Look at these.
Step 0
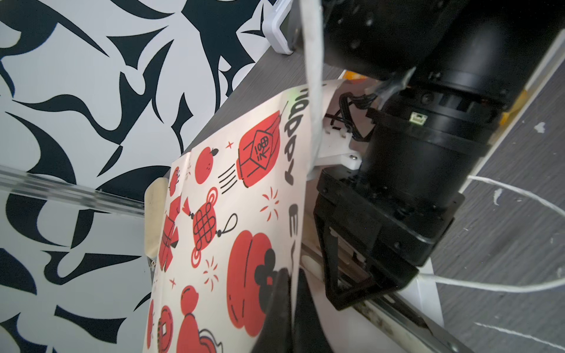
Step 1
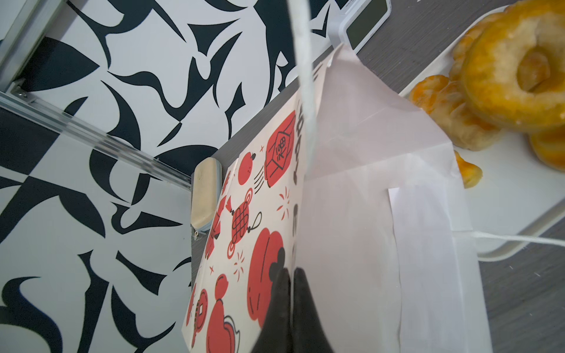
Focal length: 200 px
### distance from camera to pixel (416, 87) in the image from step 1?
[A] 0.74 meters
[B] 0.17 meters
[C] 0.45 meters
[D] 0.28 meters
D

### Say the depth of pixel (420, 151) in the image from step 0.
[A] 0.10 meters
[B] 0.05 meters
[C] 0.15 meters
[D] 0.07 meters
A

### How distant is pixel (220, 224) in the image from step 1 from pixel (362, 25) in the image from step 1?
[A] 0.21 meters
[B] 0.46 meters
B

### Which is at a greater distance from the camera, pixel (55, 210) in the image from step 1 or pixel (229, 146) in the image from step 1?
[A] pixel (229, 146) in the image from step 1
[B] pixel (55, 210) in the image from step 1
A

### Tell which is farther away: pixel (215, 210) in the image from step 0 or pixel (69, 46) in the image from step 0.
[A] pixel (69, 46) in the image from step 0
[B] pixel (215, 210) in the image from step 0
A

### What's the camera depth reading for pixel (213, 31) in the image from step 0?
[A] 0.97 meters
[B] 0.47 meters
B

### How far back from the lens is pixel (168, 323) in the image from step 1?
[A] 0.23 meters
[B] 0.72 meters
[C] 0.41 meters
C

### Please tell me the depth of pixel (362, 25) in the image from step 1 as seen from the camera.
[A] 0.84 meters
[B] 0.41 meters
B

